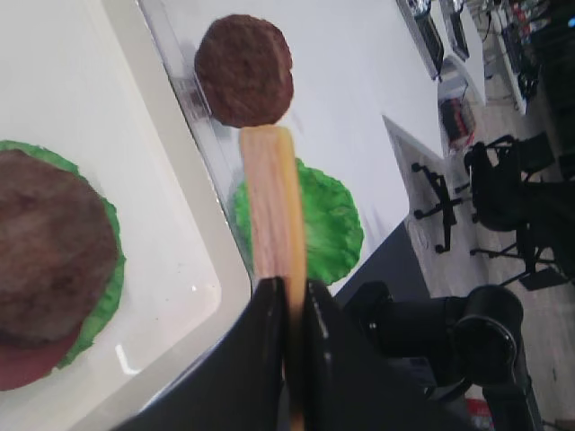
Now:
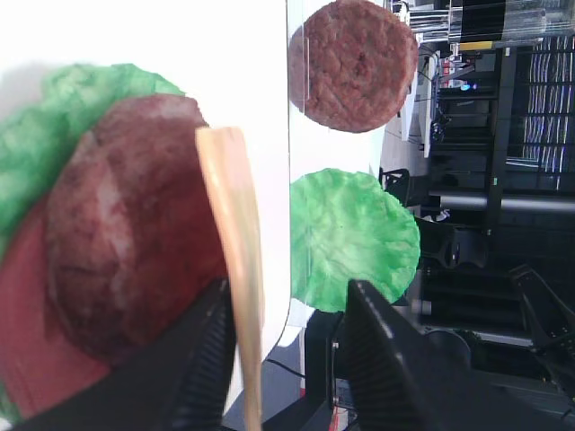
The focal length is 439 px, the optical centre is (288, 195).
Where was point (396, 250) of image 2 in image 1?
[339, 216]
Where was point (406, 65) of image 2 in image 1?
[276, 55]
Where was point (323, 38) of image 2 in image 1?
[213, 58]
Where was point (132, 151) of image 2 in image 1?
out of view
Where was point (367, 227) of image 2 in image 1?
[310, 203]
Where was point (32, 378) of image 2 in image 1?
out of view
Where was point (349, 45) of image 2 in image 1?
[233, 56]
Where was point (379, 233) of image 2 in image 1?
[321, 205]
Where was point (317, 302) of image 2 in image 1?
hidden
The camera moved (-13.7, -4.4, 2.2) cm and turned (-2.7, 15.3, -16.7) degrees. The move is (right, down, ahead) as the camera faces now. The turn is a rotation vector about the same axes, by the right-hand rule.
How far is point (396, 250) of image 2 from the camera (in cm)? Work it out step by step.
Match in image 1: (339, 216)
Lens distortion: small
Without the rotation = (339, 216) rotated by (2.7, -15.3, 16.7) degrees = (217, 192)
Disparity in x = 217 - 396 = -179 px
Pixels from centre = 217 - 288 = -71 px
Depth = (focal length * move right - pixels from centre * move ahead) / disparity = (439 * (-13.7) - (-71) * 2.2) / (-179) = (-6014.3 - (-156.2)) / (-179) = -5858.1 / (-179) = 32.7 cm
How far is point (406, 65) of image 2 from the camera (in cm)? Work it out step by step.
Match in image 1: (276, 55)
Lens distortion: small
Without the rotation = (276, 55) rotated by (2.7, -15.3, 16.7) degrees = (202, 12)
Disparity in x = 202 - 406 = -204 px
Pixels from centre = 202 - 288 = -86 px
Depth = (focal length * move right - pixels from centre * move ahead) / disparity = (439 * (-13.7) - (-86) * 2.2) / (-204) = (-6014.3 - (-189.2)) / (-204) = -5825.1 / (-204) = 28.6 cm
